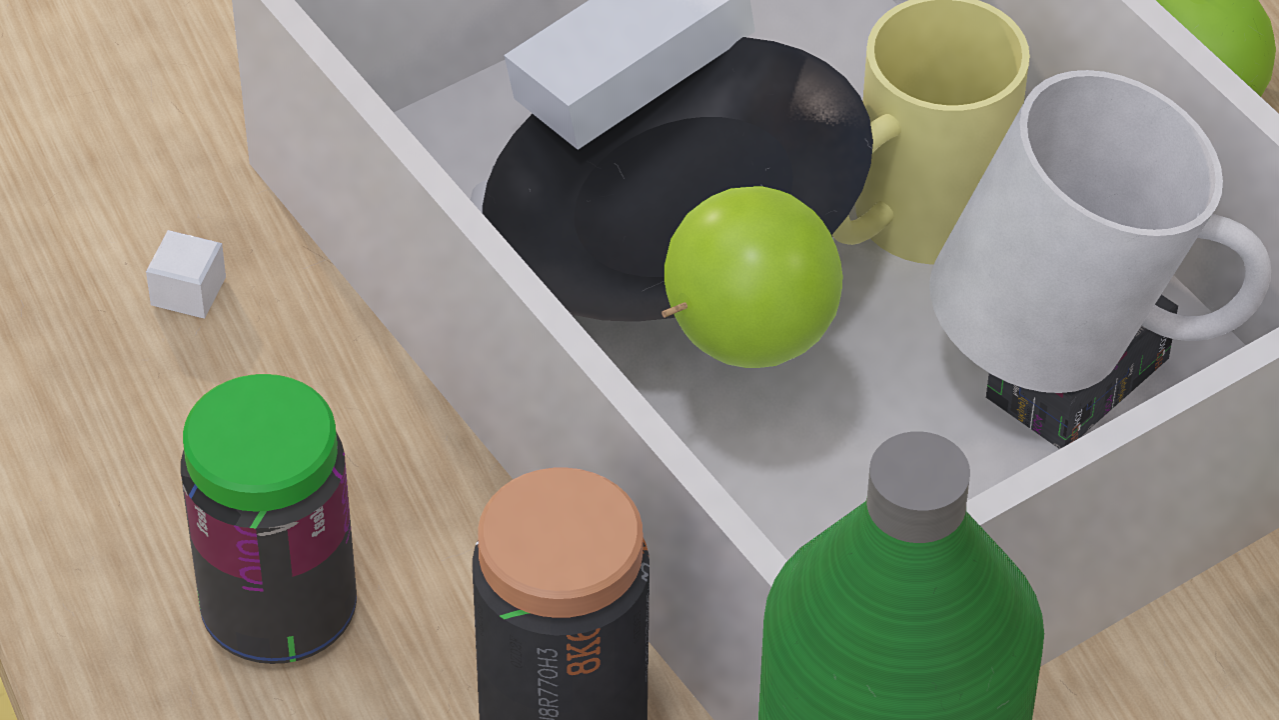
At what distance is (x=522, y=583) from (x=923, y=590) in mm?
213

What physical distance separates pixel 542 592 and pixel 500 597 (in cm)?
2.3

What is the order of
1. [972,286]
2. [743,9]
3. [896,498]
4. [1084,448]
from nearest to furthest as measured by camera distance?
1. [896,498]
2. [1084,448]
3. [972,286]
4. [743,9]

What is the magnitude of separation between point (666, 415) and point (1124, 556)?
0.205 meters

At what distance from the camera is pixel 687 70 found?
1558 mm

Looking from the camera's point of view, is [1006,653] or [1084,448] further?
[1084,448]

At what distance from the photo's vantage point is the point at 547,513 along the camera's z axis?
1.315 metres

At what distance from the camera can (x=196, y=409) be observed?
1.382 meters

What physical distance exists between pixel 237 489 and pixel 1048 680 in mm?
324

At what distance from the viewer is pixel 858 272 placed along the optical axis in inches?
61.90

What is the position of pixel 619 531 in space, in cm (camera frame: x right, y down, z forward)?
(-0.7, 6.0, 131.1)

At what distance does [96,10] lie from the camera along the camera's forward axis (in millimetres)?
1673

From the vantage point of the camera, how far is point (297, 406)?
1.383 meters

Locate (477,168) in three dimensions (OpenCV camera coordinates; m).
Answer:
(-0.070, -0.082, 1.609)

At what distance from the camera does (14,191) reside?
1.603 metres

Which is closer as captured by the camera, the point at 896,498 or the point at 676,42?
the point at 896,498

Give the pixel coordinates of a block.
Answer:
(186, 274)

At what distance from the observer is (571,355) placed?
138.9 cm
